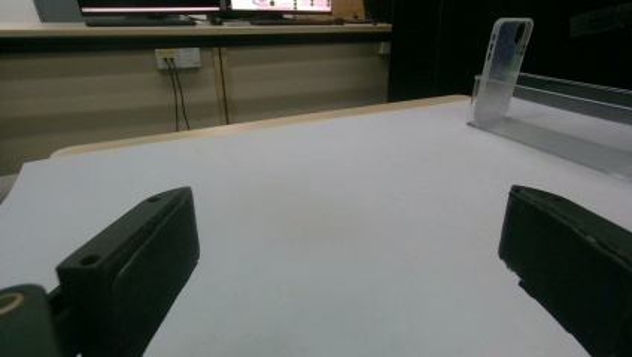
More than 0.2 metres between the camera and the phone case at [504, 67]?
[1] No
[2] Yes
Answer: [2] Yes
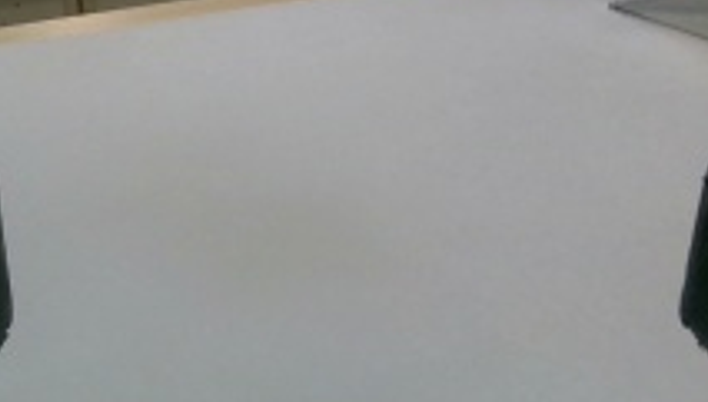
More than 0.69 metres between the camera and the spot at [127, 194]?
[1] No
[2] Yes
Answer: [1] No
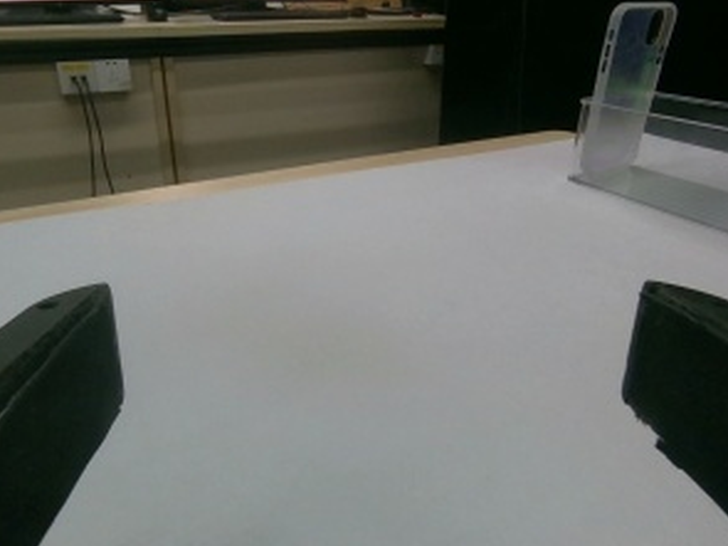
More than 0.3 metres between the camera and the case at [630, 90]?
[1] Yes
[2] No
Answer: [1] Yes
